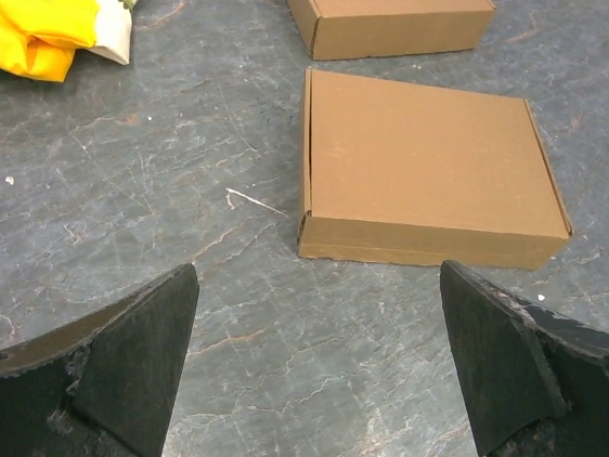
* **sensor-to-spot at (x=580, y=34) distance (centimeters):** 67.3
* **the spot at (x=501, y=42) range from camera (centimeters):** 62.6
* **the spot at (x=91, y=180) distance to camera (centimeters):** 41.5
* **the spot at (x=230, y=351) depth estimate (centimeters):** 35.9
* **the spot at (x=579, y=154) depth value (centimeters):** 53.7
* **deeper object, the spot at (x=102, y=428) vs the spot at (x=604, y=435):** spot at (x=102, y=428)
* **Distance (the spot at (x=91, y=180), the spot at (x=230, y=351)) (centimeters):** 21.6
